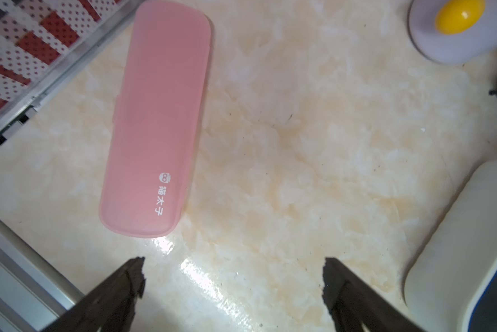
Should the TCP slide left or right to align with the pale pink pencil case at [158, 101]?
left
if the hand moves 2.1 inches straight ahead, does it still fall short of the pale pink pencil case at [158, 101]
Yes
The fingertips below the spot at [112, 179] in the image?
Yes
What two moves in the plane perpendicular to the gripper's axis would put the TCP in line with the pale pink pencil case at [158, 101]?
Left 2.8 inches, up 2.1 inches
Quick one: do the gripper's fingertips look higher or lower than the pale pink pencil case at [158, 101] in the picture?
Lower
